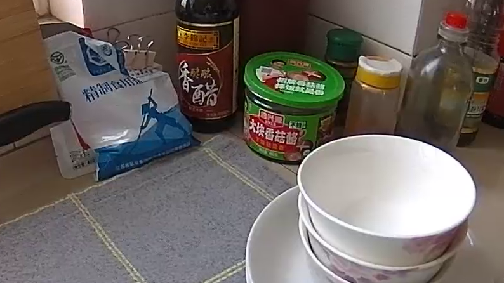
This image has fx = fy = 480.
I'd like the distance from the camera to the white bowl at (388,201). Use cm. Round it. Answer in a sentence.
Along the camera's viewing axis, the white bowl at (388,201) is 32 centimeters out.
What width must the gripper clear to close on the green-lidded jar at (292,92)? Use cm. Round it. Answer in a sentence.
A grasp on the green-lidded jar at (292,92) requires a jaw opening of about 9 centimeters.
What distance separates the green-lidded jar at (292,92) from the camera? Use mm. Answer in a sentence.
The z-distance from the camera to the green-lidded jar at (292,92) is 454 millimeters.
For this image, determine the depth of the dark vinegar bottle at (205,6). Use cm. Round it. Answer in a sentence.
The camera sees the dark vinegar bottle at (205,6) at a depth of 46 centimeters.
